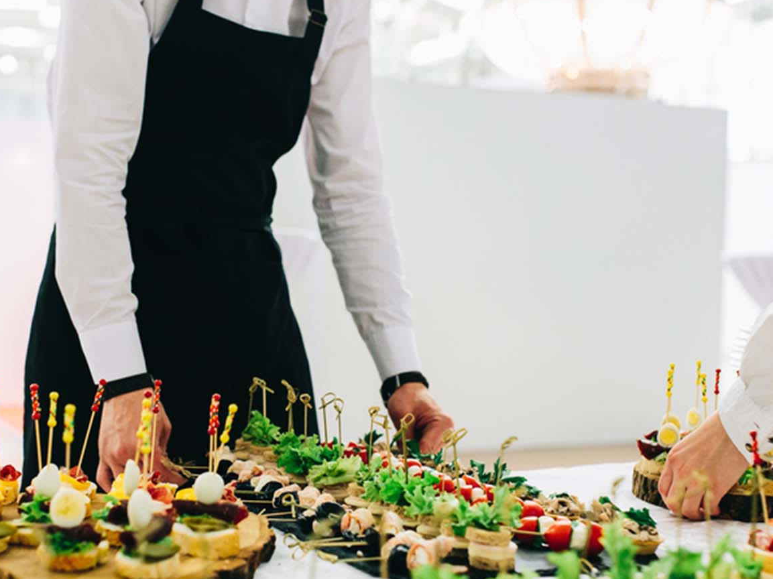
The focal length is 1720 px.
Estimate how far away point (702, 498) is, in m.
1.958
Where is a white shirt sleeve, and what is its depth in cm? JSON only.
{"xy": [358, 191], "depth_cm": 241.7}
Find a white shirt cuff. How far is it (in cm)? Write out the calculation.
Pixel: (747, 418)
Opposite edges: (725, 391), (766, 446)
Apparent span = √((766 − 725)² + (446 − 391)²) = 69 px
True span ≈ 7.6 cm
Depth = focal length × true span / apparent span = 1720 × 7.6 / 69 = 189.4 cm
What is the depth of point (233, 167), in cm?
217.5
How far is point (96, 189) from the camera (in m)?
2.010
